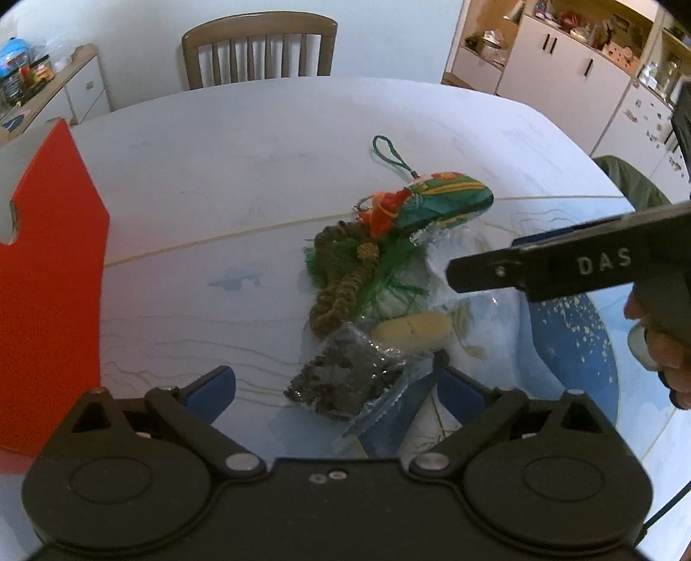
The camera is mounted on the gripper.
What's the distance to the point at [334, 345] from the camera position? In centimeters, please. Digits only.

17

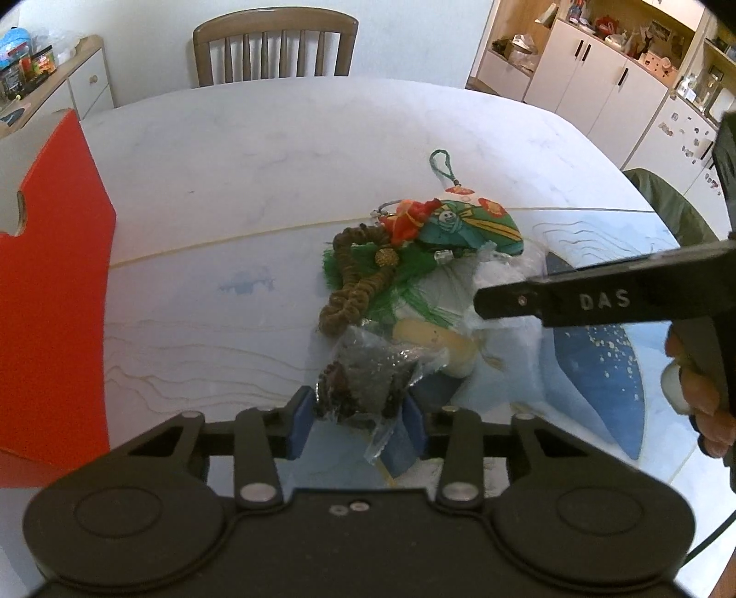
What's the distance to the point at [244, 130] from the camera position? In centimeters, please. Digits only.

30

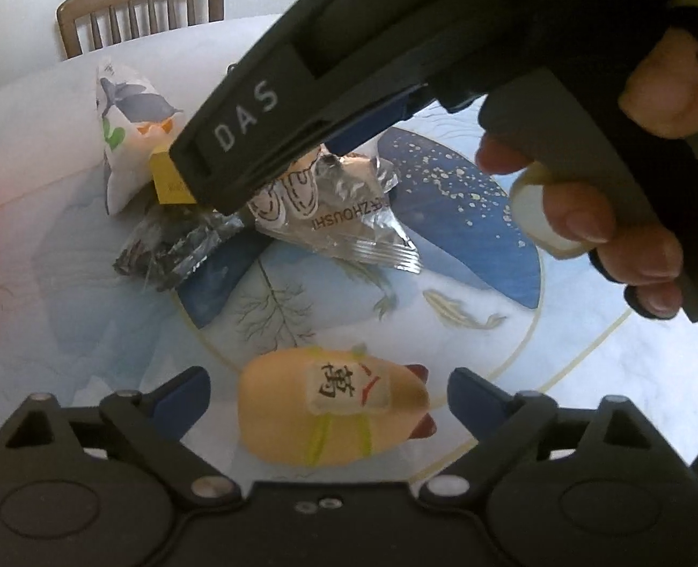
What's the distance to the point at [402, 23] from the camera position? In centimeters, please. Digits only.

5

